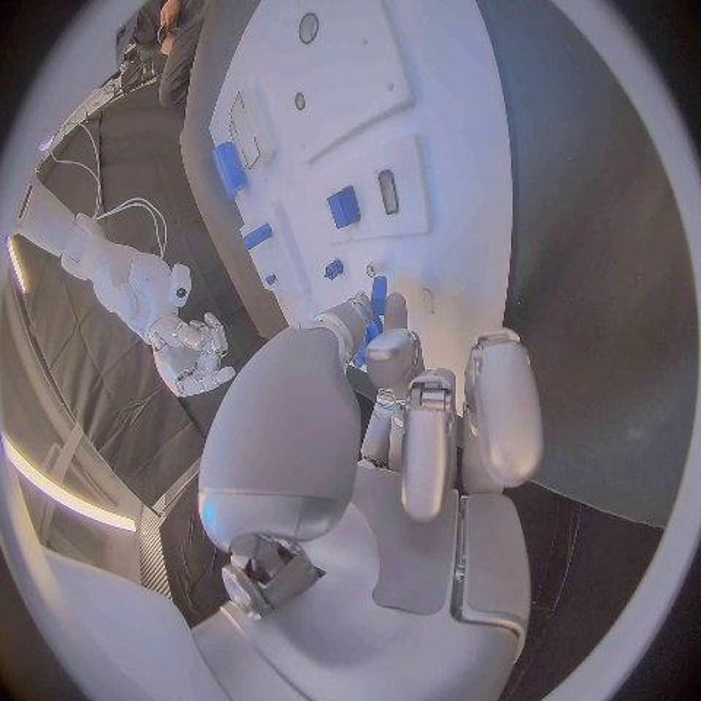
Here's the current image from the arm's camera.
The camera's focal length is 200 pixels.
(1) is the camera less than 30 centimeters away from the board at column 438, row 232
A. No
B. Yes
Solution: B. Yes
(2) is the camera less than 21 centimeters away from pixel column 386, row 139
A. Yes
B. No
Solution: A. Yes
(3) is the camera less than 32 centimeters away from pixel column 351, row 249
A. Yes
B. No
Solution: A. Yes
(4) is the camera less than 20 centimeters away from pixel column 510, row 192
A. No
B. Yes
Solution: B. Yes
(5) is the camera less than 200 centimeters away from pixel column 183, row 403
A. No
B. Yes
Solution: B. Yes
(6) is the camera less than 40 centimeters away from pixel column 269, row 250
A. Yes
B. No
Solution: A. Yes
